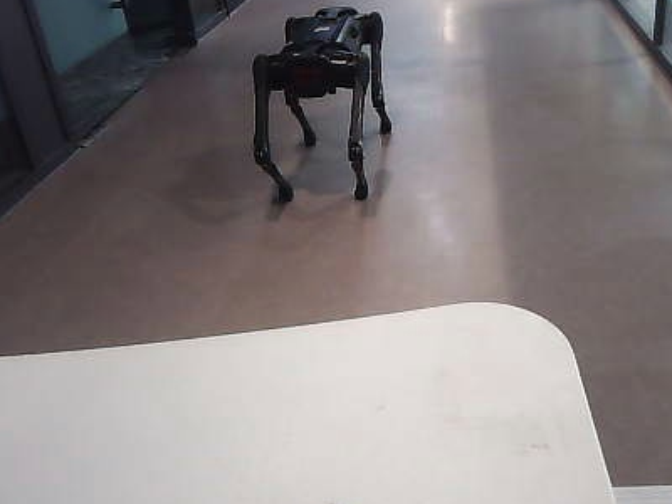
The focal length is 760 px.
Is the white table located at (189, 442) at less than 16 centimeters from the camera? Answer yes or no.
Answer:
no
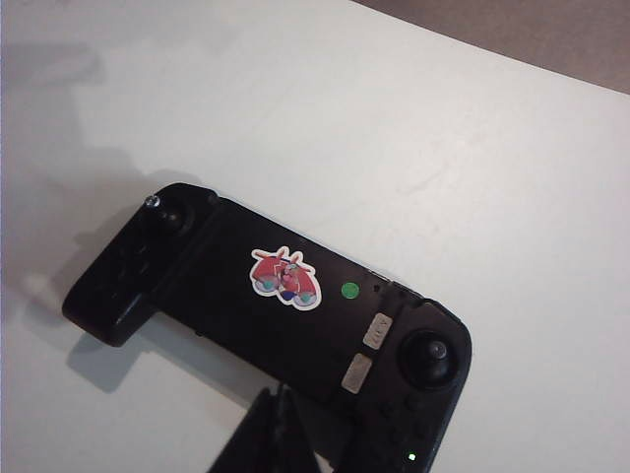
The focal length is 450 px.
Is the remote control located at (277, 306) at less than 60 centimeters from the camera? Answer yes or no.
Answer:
yes
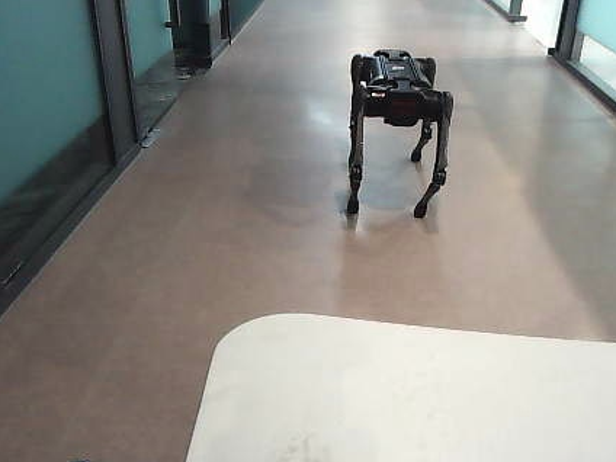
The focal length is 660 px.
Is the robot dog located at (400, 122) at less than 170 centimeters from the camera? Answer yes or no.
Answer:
no
